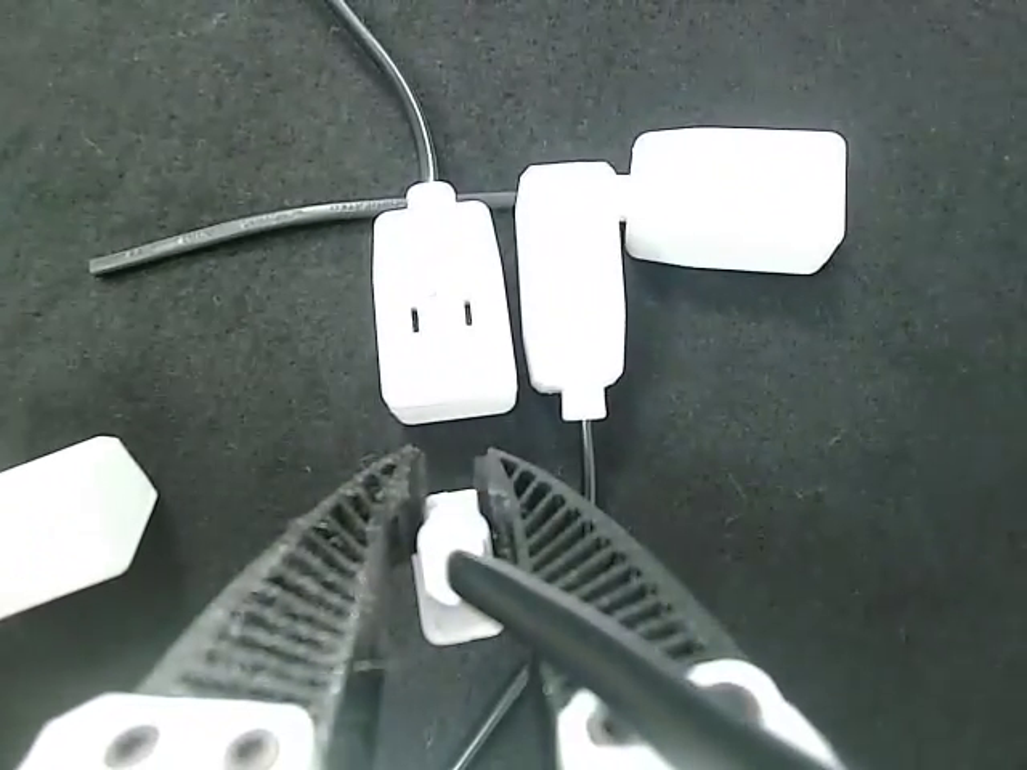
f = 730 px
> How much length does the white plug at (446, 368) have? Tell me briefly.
58 mm end to end.
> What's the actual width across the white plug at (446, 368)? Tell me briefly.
29 mm
